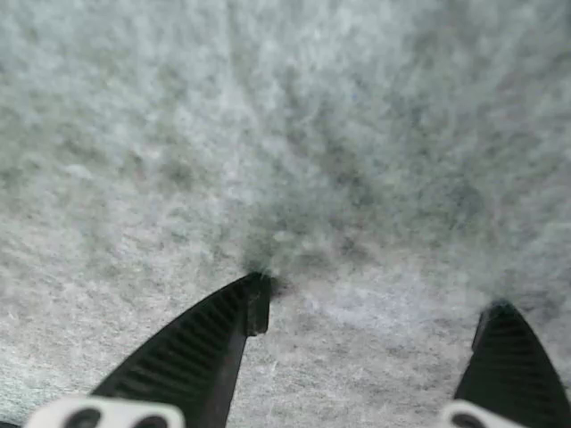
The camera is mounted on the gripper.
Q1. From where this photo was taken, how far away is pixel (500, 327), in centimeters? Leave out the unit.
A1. 10.1

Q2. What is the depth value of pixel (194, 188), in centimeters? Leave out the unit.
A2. 8.9

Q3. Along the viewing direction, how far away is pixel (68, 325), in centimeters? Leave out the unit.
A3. 14.3

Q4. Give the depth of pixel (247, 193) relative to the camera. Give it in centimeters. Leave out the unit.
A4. 8.8

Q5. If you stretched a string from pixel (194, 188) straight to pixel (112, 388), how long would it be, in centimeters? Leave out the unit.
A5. 4.2

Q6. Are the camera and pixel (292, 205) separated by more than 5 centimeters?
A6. Yes.

